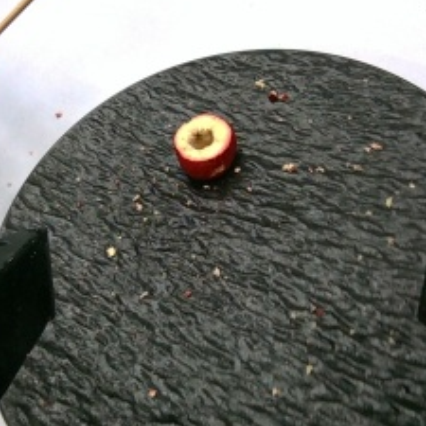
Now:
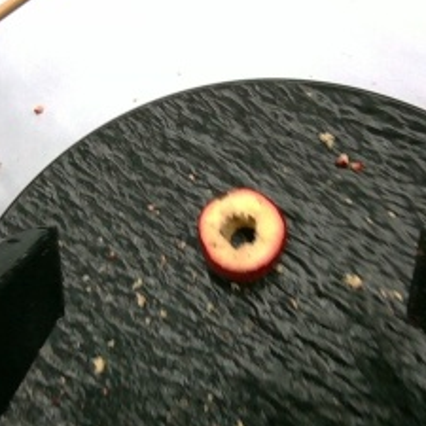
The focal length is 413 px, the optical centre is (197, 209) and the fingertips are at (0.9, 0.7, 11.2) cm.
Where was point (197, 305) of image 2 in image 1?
[179, 204]
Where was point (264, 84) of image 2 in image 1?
[213, 58]
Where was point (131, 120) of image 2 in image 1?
[123, 95]
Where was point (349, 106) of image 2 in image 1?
[272, 61]
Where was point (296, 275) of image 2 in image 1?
[249, 172]
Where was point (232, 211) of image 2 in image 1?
[195, 128]
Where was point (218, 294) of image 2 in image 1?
[194, 194]
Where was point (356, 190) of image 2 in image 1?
[285, 112]
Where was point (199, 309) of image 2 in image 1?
[181, 206]
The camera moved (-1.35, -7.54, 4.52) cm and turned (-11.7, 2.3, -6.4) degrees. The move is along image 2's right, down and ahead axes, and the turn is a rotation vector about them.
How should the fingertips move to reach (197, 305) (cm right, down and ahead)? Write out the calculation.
Match in image 1: (179, 204)
Lens distortion: small
Corrected for the turn = (179, 204) rotated by (11.7, -2.3, 6.4) degrees = (167, 115)
Shift in y = 115 - 305 = -190 px
Pixels from centre = 115 - 209 = -94 px
Depth = (focal length * move down - pixels from centre * move ahead) / shift = (413 * (-7.54) - (-94) * 4.52) / (-190) = (-3114.02 - (-424.88)) / (-190) = -2689.14 / (-190) = 14.2 cm
Right of the camera = (x - centre x) * depth / focal length = (197 - 197) * 14.2 / 413 = 0.0 cm
Down from the camera = (y - centre y) * depth / focal length = (305 - 209) * 14.2 / 413 = 3.3 cm
From the fingertips = (right, down, depth) - fingertips = (0.0, 3.3, 14.2) - (0.9, 0.7, 11.2) = (-0.9, 2.6, 3.0) cm
Between the fingers? no
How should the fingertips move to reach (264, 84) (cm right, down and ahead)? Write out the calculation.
Match in image 1: (213, 58)
Lens distortion: small
Corrected for the turn = (213, 58) rotated by (11.7, -2.3, 6.4) degrees = (221, -44)
Shift in y = -44 - 84 = -128 px
Pixels from centre = -44 - 209 = -253 px
Depth = (focal length * move down - pixels from centre * move ahead) / shift = (413 * (-7.54) - (-253) * 4.52) / (-128) = (-3114.02 - (-1143.56)) / (-128) = -1970.46 / (-128) = 15.4 cm
Right of the camera = (x - centre x) * depth / focal length = (264 - 197) * 15.4 / 413 = 2.5 cm
Down from the camera = (y - centre y) * depth / focal length = (84 - 209) * 15.4 / 413 = -4.7 cm
From the fingertips = (right, down, depth) - fingertips = (2.5, -4.7, 15.4) - (0.9, 0.7, 11.2) = (1.6, -5.4, 4.2) cm
Between the fingers? no
